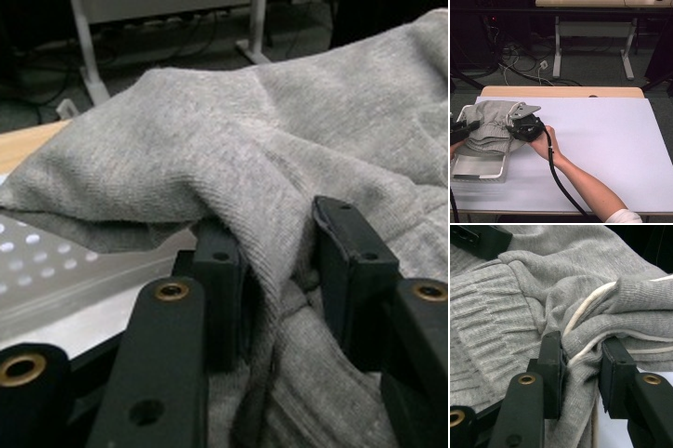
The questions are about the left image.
Estimate depth: the garment seen at 301,159. Report lengths in cm. Tell me briefly.
12.3 centimeters or so.

distance from camera to the spot at pixel 80,193, in cm? Tell me briefly.
About 10.2 centimeters from the camera.

In this picture, how far from the camera is the spot at pixel 260,258, in cm? Tell me briefly.
Its depth is about 9.1 centimeters.

At what distance from the camera does the spot at pixel 19,114 appear, in cm? Tell me briefly.
Around 160.0 centimeters.

If I drew a straight line from the garment seen at 301,159 to the spot at pixel 260,258, how long would it be, in cm? Tell me briefly.
Approximately 4.5 centimeters.

Which has the larger depth value, the spot at pixel 312,430 or the spot at pixel 316,40? Tell me briefly.
The spot at pixel 316,40 is the more distant one.

Tell me if the spot at pixel 400,226 is beyond 19 centimeters from the camera.
No.

How far from the camera would you say the spot at pixel 30,109 is, in cm? Tell me briefly.
Roughly 162.7 centimeters from the viewpoint.

